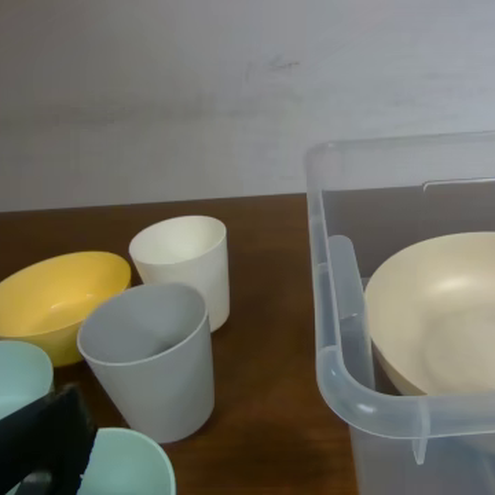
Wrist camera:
Q: how much to nudge the hand left or right for the yellow bowl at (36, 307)
(in mm) Count left as positive.
A: 246
Q: Sideways distance, fingertips to the cup at (179, 248), in mm? Count left as positive.
A: 109
Q: Please estimate how far the yellow bowl lies ahead of the gripper tips along its pointing axis. (in mm)
A: 264
Q: What is the depth value of the cup at (179, 248), in mm?
A: 378
